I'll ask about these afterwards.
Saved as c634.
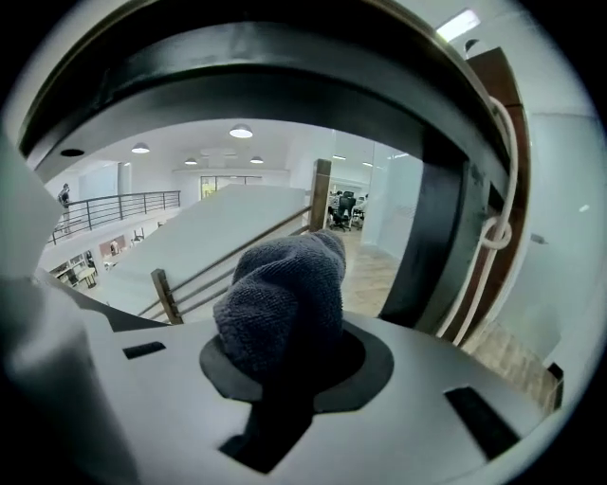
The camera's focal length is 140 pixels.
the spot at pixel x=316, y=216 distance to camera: 4.6 feet
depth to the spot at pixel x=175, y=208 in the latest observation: 18.4 feet
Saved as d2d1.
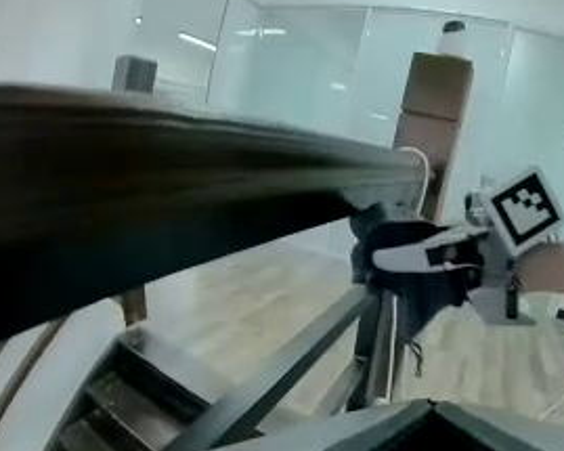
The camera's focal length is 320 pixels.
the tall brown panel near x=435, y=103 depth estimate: 2.1 feet
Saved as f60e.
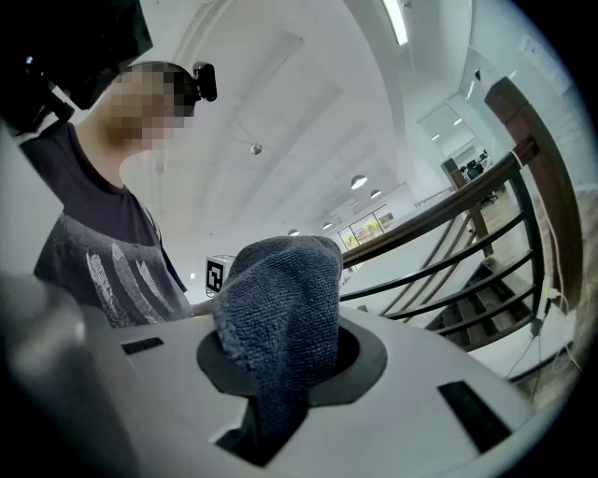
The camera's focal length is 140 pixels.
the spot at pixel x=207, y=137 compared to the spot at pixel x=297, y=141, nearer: The spot at pixel x=207, y=137
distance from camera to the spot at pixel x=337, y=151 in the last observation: 11.7 feet
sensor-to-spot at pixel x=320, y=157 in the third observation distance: 11.7 feet
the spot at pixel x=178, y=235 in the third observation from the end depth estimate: 4.5 feet
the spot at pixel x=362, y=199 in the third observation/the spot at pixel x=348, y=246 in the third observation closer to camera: The spot at pixel x=362, y=199 in the third observation
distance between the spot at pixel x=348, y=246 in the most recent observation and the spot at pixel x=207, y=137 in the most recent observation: 27.0 feet
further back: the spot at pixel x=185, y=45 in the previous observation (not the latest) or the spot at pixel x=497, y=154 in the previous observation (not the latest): The spot at pixel x=185, y=45 in the previous observation (not the latest)
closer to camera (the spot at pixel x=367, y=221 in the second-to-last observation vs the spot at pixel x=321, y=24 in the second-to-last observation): The spot at pixel x=367, y=221 in the second-to-last observation
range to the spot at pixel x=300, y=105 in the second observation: 9.9 feet
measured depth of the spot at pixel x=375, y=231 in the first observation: 9.2 feet
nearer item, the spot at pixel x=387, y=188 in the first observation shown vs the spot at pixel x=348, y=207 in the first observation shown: The spot at pixel x=387, y=188 in the first observation shown
